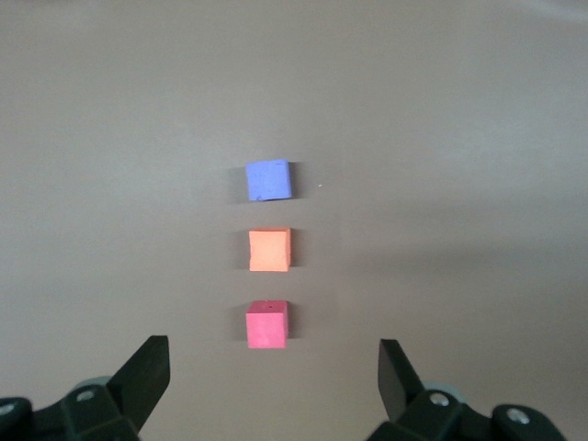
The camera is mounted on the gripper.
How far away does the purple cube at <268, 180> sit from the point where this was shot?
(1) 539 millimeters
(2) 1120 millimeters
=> (1) 539 millimeters
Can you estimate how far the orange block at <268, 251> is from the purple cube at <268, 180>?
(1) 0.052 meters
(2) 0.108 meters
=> (2) 0.108 meters
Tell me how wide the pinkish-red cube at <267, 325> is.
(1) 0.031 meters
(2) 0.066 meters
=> (2) 0.066 meters
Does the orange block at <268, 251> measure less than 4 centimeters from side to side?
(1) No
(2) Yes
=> (1) No
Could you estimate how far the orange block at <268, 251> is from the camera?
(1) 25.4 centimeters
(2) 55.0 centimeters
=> (2) 55.0 centimeters
